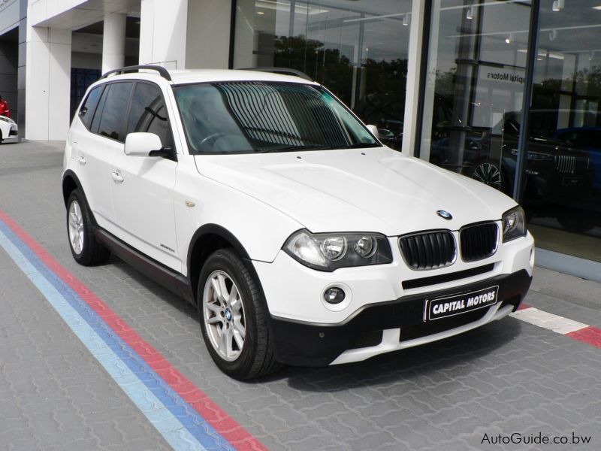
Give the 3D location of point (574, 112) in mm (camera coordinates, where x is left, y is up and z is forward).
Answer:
(-3070, 1268, 7684)

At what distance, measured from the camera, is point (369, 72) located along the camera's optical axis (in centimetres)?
1038

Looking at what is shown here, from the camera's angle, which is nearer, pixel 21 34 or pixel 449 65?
pixel 449 65

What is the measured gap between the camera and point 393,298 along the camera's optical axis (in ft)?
11.4

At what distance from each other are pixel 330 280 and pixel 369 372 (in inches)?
40.5

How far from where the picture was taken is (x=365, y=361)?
4316mm

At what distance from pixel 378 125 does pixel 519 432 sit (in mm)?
7185

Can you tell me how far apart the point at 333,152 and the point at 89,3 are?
1693 centimetres

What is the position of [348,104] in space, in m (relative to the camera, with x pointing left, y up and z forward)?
(-0.77, 1.92, 10.86)

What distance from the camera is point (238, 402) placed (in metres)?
3.71

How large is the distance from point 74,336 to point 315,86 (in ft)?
8.83

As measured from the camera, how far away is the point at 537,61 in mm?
7734

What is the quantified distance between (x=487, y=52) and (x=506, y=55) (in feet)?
1.44

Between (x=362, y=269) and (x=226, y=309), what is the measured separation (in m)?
0.92

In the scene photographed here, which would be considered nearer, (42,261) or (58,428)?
(58,428)

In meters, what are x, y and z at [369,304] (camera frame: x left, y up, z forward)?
(-0.35, -0.39, 3.43)

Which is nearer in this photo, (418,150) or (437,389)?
(437,389)

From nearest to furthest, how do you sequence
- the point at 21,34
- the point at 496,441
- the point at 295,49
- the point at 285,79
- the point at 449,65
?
1. the point at 496,441
2. the point at 285,79
3. the point at 449,65
4. the point at 295,49
5. the point at 21,34

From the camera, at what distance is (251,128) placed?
15.7ft

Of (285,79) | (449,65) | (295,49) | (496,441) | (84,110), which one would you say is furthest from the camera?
(295,49)

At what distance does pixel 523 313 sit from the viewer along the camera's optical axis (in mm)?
5426

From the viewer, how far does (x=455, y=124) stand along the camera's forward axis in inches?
352

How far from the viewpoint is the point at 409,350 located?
4508 mm
